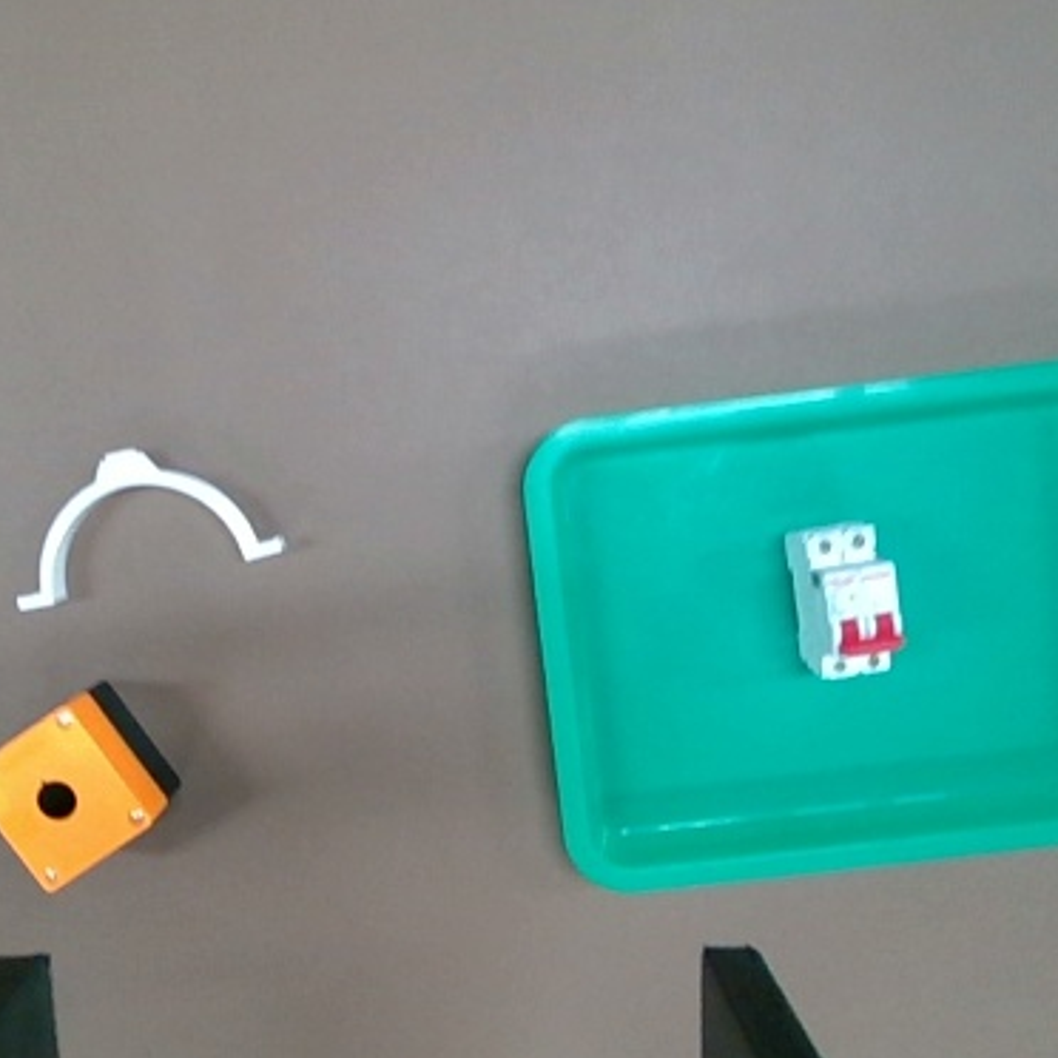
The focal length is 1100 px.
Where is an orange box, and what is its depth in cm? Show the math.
Pixel: (81, 786)
Opposite edges: (7, 835), (147, 737)
Apparent size = sqrt((147 - 7)^2 + (835 - 737)^2) = 171 px
True size ≈ 8.8 cm
Distance from the camera = focal length * true size / apparent size = 1100 * 8.8 / 171 = 56.6 cm
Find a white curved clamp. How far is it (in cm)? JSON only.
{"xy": [123, 467], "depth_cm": 60.1}
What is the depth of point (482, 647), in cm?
62.2
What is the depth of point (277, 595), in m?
0.621
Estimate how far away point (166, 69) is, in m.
0.581
